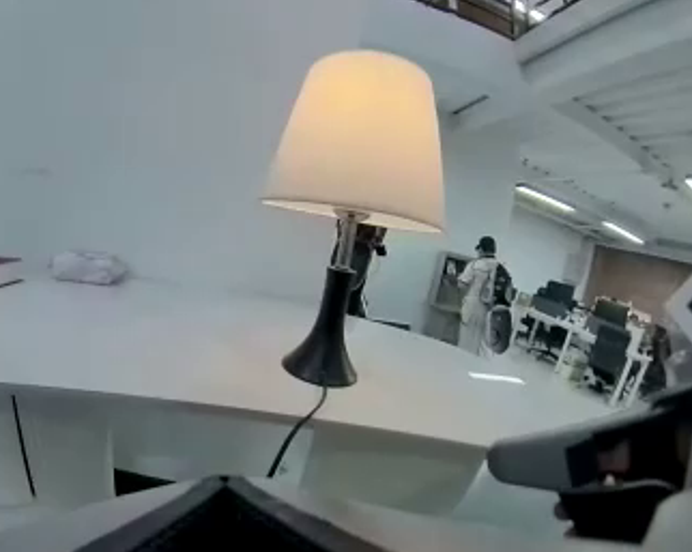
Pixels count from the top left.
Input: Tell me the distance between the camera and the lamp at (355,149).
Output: 312 mm
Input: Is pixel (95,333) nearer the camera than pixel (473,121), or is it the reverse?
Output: pixel (95,333)
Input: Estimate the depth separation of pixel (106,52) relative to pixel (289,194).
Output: 278 mm
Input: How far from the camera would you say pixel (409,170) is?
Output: 333 mm
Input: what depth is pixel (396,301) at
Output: 3669 mm
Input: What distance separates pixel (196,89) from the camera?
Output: 680 mm
